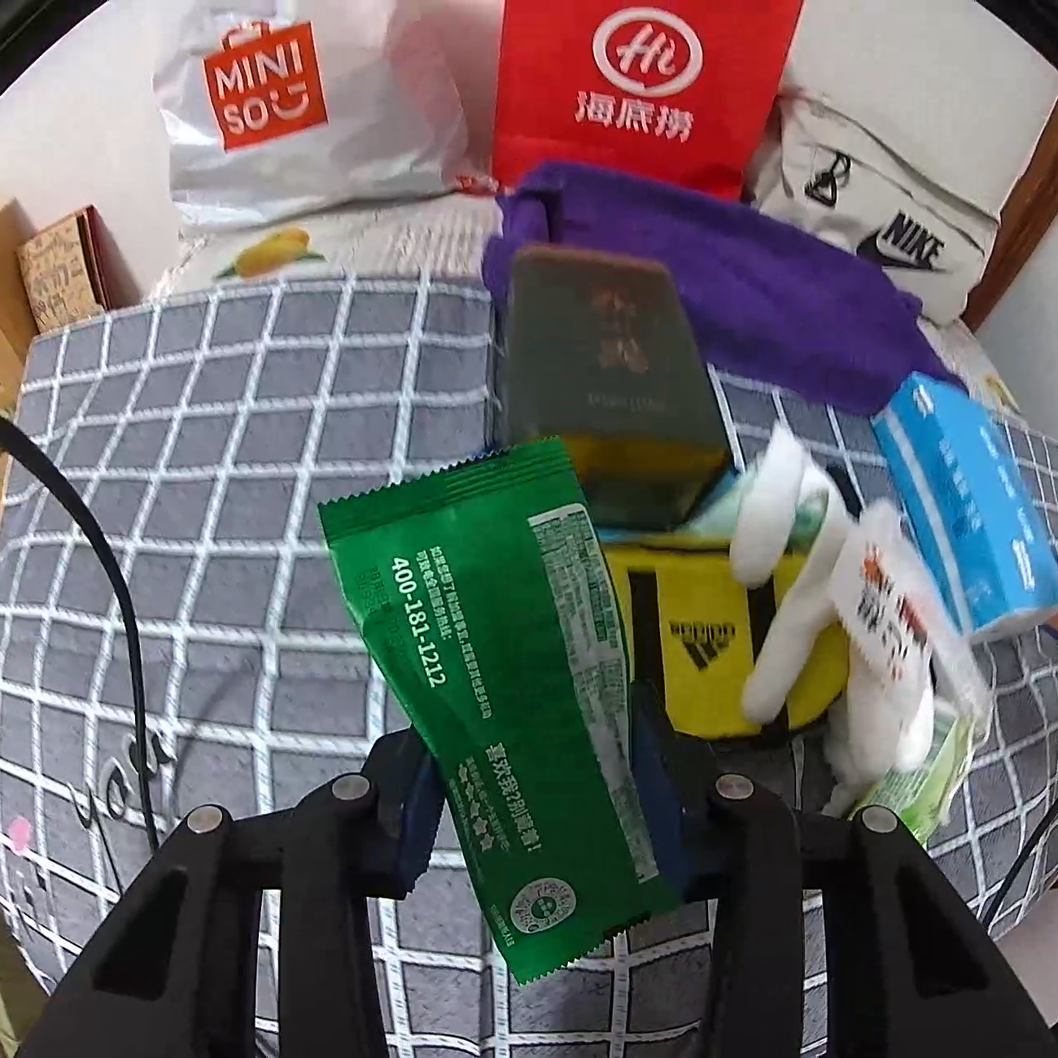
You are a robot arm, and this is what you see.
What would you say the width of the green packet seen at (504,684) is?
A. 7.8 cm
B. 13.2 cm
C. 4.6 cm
C. 4.6 cm
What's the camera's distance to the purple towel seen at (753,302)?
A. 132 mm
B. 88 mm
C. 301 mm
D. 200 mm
C. 301 mm
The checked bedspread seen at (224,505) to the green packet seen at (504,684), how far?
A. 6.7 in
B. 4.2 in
A. 6.7 in
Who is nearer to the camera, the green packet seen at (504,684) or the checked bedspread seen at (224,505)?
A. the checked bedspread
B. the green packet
B. the green packet
